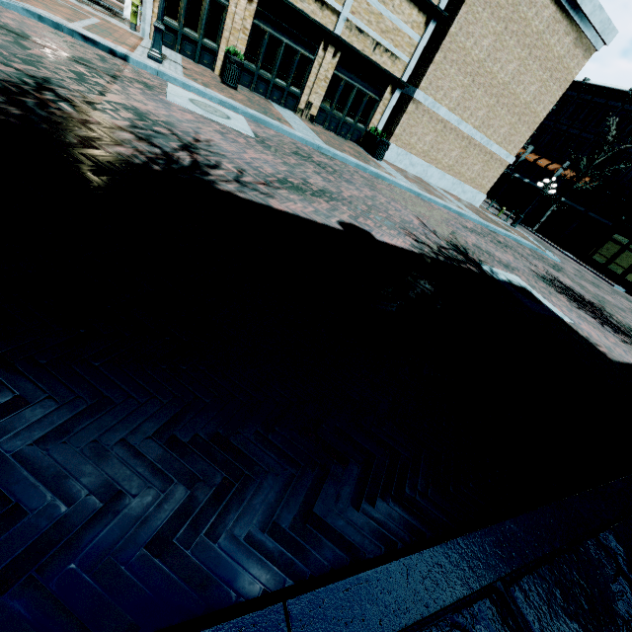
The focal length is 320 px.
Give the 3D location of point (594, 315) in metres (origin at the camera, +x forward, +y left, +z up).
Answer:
(10.65, -9.40, 0.02)

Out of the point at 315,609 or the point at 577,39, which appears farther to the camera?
the point at 577,39

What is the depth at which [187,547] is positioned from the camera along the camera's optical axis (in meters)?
1.38

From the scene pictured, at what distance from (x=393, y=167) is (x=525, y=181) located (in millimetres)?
29369

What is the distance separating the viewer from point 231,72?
11.7 metres

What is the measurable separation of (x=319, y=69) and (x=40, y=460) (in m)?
17.5

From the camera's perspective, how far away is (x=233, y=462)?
1.74 m

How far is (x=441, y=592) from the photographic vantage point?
1.56 metres

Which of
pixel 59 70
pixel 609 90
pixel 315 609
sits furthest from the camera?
pixel 609 90

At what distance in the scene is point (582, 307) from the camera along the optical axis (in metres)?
10.7

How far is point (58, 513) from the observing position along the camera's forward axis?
1.28 m

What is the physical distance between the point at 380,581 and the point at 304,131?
13.2m

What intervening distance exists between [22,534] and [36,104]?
16.7 ft

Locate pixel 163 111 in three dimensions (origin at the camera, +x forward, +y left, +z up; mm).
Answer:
(6230, 3008, 4040)

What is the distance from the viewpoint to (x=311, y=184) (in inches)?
278

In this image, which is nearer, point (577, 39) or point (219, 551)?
point (219, 551)

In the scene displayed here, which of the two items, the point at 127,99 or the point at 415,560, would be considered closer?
the point at 415,560

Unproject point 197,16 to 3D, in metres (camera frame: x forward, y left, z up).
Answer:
(12.25, 4.57, 11.62)

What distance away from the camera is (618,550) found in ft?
7.74

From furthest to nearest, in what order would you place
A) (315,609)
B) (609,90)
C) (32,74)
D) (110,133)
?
(609,90), (32,74), (110,133), (315,609)

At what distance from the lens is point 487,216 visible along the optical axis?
65.1ft

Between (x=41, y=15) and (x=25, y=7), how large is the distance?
29cm

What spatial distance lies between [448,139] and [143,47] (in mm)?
15941
